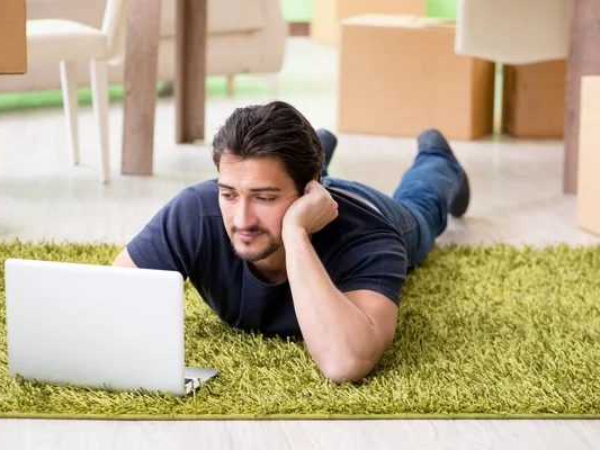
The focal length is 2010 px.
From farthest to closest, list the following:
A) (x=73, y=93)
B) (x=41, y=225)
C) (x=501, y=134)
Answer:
(x=501, y=134), (x=73, y=93), (x=41, y=225)

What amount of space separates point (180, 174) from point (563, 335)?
270 cm

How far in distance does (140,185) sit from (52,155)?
71 centimetres

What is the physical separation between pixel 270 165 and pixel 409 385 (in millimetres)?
385

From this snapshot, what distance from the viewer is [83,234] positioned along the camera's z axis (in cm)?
471

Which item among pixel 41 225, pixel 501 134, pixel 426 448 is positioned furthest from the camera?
pixel 501 134

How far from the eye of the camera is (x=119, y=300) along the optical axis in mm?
2815

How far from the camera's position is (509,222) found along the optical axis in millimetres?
5090

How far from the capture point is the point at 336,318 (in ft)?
9.63

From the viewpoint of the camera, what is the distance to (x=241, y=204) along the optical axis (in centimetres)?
292

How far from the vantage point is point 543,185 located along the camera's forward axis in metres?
5.89

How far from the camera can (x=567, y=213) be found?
528cm

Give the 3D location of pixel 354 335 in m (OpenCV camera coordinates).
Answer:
(0.08, 0.16, 2.94)

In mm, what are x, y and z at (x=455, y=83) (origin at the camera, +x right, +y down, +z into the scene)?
(543, -494, 7025)

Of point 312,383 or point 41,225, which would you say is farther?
point 41,225

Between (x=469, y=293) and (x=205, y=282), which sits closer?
(x=205, y=282)

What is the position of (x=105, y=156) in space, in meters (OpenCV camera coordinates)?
(-0.55, -0.19, 5.70)

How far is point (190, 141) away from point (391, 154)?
0.72m

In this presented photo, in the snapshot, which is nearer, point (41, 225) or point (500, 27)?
point (41, 225)

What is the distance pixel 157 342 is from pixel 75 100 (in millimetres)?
3236

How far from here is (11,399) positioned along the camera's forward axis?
2857 mm

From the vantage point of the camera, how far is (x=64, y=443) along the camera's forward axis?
2675 millimetres

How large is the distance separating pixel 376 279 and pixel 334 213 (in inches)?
4.8
